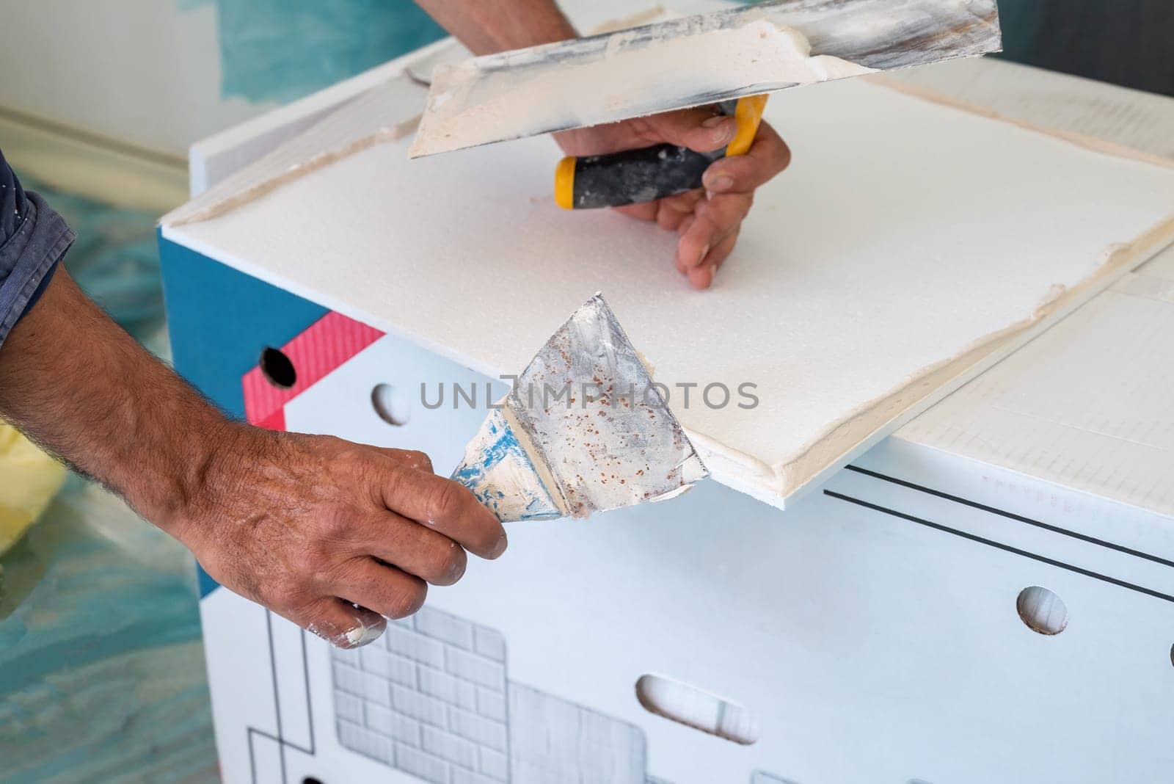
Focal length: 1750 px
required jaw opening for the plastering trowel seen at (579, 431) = 9.2 cm.
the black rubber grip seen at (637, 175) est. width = 2.8 cm.
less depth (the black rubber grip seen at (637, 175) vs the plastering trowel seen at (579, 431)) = The plastering trowel.
